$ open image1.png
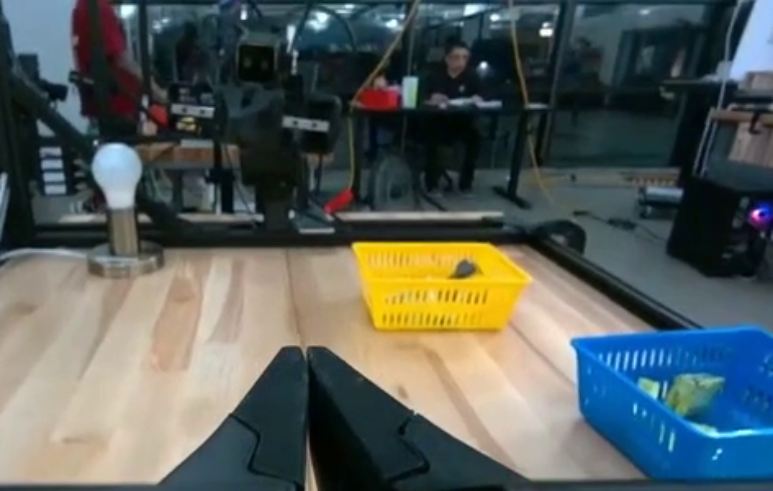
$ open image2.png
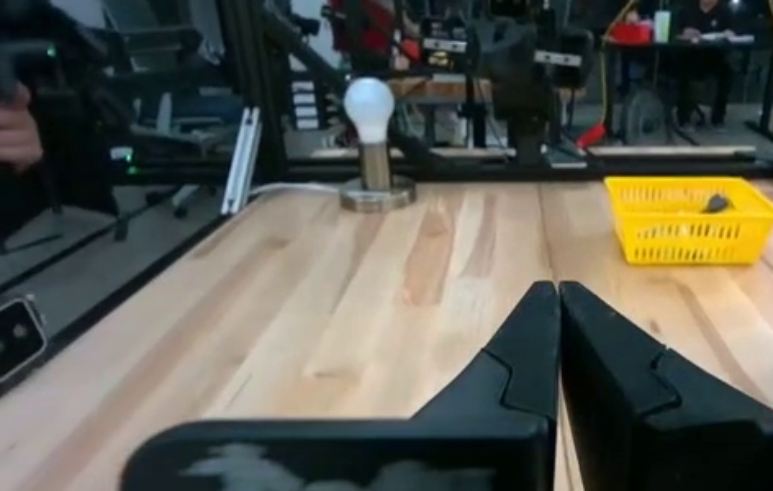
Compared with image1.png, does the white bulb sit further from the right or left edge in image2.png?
left
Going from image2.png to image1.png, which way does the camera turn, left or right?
right
